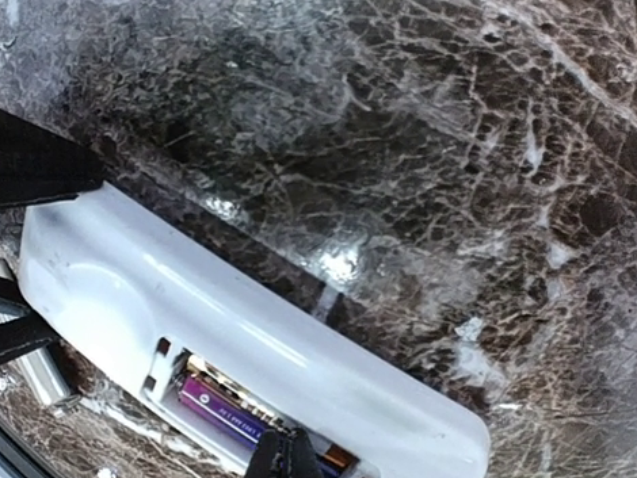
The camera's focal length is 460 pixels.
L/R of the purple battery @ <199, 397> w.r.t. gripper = left
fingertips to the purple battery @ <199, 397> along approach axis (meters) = 0.010
